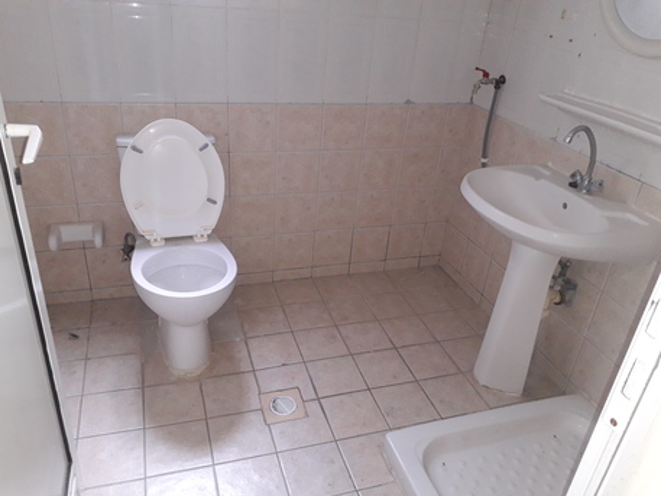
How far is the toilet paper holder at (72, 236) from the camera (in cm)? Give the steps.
Edge pixels: (47, 238), (103, 233)
Physical size ~ 22.6 cm
Size in the image = sqrt((103 - 47)**2 + (238 - 233)**2) = 56 px
Focal length ~ 520 px
Depth = focal length * physical size / size in the image = 520 * 22.6 / 56 = 209.9 cm
